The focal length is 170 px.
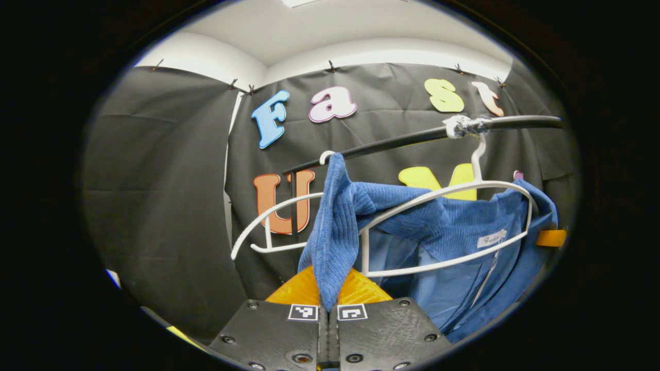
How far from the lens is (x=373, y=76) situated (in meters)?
0.598

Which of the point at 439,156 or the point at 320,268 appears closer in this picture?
the point at 320,268

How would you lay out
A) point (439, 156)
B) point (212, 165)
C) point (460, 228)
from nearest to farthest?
point (460, 228), point (439, 156), point (212, 165)

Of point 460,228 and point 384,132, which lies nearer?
point 460,228

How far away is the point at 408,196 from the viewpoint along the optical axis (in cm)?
14.6

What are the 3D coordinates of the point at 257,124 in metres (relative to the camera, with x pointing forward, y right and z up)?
(0.742, -0.380, 0.383)

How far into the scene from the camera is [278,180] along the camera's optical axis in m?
0.673

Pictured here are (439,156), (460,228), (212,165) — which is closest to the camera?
(460,228)

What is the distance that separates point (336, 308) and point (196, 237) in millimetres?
761

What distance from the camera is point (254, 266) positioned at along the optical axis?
66.9 centimetres

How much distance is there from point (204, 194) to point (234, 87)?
29.66 inches

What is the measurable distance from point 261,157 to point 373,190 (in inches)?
27.58

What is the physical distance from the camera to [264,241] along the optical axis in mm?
656

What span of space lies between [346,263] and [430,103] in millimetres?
748

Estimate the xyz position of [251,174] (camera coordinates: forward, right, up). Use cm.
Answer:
(71.9, -37.0, 7.8)

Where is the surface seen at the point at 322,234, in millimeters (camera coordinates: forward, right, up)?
(110, -5, -35)

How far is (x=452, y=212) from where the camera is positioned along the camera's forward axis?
151 mm

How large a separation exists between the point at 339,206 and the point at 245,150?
0.784 meters

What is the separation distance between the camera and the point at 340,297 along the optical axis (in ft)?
0.270

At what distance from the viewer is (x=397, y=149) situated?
0.553 m

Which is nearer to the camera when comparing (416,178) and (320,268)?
(320,268)

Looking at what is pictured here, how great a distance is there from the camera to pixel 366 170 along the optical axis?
58.8 cm

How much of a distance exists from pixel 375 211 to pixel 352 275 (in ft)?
0.229
